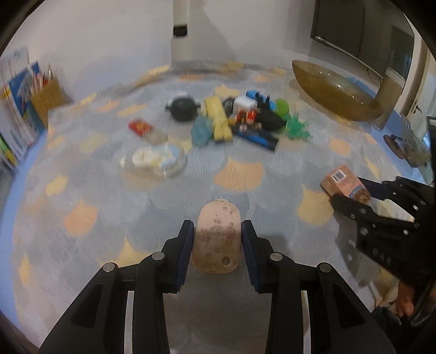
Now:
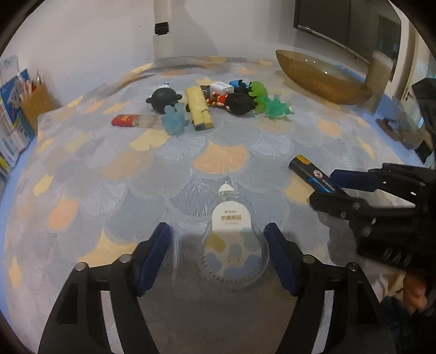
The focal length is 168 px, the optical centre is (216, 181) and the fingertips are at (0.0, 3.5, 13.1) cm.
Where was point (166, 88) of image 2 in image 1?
[186, 97]
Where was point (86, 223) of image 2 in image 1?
[107, 231]
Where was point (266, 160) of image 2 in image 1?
[281, 179]
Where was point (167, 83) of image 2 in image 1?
[185, 89]
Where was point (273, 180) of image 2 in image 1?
[286, 199]
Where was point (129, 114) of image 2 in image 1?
[146, 119]
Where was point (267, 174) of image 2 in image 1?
[280, 193]
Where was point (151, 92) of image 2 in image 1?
[170, 99]
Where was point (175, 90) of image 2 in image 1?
[194, 98]
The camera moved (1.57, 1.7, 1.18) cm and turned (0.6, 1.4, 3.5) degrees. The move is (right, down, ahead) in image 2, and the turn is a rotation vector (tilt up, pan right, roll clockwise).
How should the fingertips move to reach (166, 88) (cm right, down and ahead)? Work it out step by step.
Match in image 1: (186, 97)
Lens distortion: too large to triangulate
Depth ≈ 21.0 cm
Right of the camera ≈ -7.2 cm
Down from the camera ≈ -13.5 cm
From the fingertips = (right, down, depth) - fingertips = (-7.2, -13.5, 21.0) - (0.0, 3.5, 13.1) = (-7.2, -17.0, 7.9) cm
Between the fingers? no
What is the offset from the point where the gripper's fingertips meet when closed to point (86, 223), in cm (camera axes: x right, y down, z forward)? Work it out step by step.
Match in image 1: (107, 231)
Lens distortion: too large to triangulate
Depth ≈ 12.0 cm
Right of the camera ≈ -12.4 cm
Down from the camera ≈ 4.0 cm
From the fingertips = (right, down, depth) - fingertips = (-12.4, 4.0, 12.0) - (0.0, 3.5, 13.1) = (-12.4, 0.5, -1.1) cm
Between the fingers? no
